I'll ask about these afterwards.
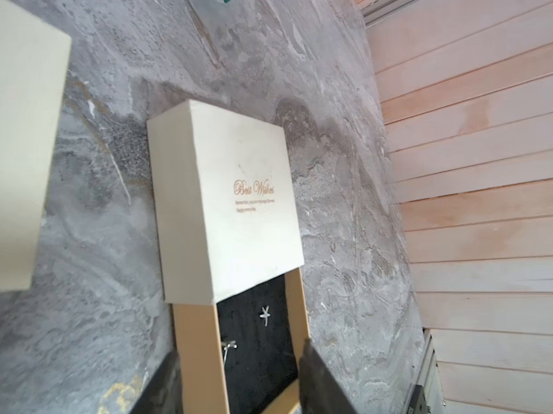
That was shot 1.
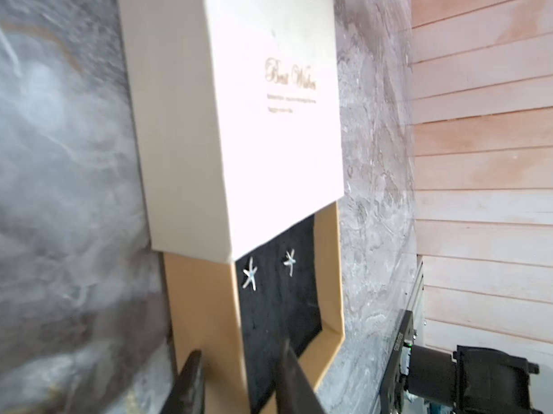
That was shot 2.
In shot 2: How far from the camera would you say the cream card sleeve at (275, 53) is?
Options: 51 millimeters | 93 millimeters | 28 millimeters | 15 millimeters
93 millimeters
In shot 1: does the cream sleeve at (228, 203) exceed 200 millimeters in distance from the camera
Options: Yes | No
No
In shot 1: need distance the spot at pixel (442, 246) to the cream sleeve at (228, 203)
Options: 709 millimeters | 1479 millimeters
709 millimeters
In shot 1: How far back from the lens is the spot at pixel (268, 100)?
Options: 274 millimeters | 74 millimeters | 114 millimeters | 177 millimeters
274 millimeters
